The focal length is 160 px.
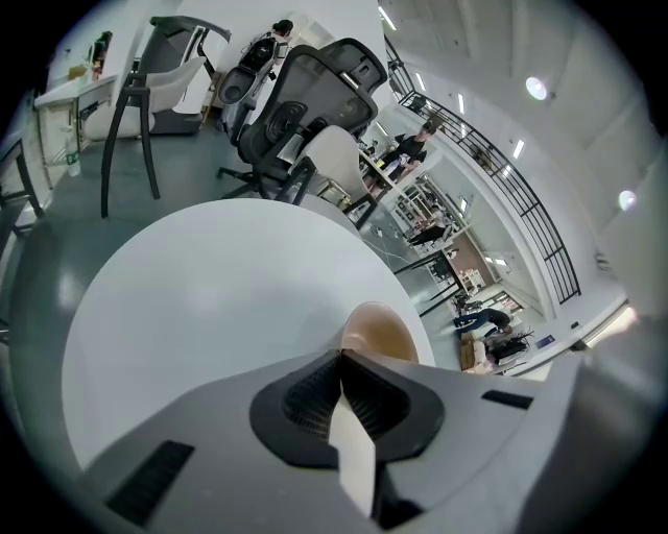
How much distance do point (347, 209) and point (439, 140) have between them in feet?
14.819

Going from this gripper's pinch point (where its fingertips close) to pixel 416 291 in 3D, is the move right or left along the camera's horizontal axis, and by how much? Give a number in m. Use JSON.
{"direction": "right", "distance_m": 1.353}

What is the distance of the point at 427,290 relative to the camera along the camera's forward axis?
2.882 metres

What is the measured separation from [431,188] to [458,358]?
4.183 meters

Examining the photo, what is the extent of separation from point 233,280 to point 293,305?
0.062 metres

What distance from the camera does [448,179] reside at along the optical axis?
342.6 cm

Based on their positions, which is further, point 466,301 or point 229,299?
point 466,301

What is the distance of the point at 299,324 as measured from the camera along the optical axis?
147 mm

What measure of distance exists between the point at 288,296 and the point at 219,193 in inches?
46.73

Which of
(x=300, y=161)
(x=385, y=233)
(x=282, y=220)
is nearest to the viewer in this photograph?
(x=282, y=220)

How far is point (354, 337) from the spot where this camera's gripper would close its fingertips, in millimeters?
43

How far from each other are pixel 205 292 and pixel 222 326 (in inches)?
1.20

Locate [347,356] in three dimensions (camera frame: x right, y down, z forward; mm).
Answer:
(7, 56, 95)

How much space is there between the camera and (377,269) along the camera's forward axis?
0.307 m

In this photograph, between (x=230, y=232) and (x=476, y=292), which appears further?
(x=476, y=292)

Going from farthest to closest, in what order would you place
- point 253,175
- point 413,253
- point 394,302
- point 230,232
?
point 413,253
point 253,175
point 394,302
point 230,232

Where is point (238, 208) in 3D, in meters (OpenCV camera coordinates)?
(-0.111, -0.072, 0.157)

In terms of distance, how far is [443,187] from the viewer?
365.8cm

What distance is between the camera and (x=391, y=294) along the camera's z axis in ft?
0.977

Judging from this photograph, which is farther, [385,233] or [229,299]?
[385,233]

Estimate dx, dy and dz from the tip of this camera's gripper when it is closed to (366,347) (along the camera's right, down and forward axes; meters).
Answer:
(0.025, 0.027, 0.044)

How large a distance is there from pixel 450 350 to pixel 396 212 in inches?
140.67

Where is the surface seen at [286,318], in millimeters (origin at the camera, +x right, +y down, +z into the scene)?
(-46, 45, 142)

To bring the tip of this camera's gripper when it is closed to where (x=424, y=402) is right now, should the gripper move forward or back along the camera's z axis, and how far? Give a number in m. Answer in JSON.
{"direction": "back", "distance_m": 0.066}

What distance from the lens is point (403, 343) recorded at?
0.156 m

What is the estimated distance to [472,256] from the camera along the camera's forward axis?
11.821 ft

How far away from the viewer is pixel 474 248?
355.3 cm
